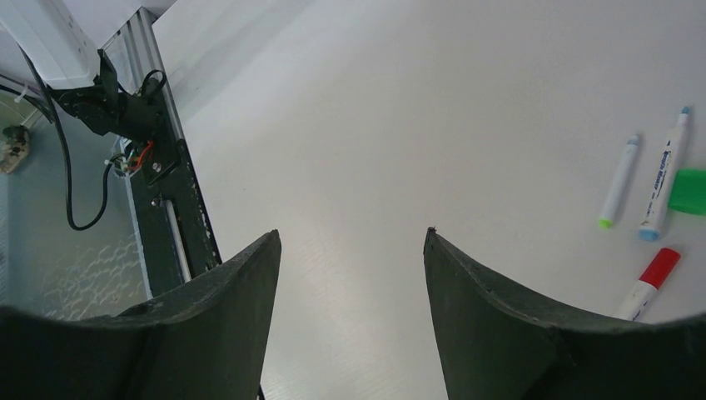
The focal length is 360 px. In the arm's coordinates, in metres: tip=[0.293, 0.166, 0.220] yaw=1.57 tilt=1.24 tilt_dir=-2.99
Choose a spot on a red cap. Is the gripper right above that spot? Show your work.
Red cap: pixel (655, 274)
Where the gripper would land: (448, 281)
Error right in the picture: about 0.153 m
Error up in the picture: about -0.002 m
Picture right, in the arm's axes = (cos(yaw), sin(yaw)) = (cos(1.57), sin(1.57)) = (0.001, 1.000)
Picture up, in the arm's axes = (-sin(yaw), cos(yaw)) = (-1.000, 0.001)
Move = error right * picture right + error up * picture up = 0.153 * (0.001, 1.000) + (-0.002) * (-1.000, 0.001) = (0.002, 0.153) m
New position = tip + move = (0.293, 0.166) + (0.002, 0.153) = (0.295, 0.319) m
Length of the move = sqrt(0.002^2 + 0.153^2) = 0.153 m
Lined up (within 0.02 m)? 0.153 >= 0.02, so no
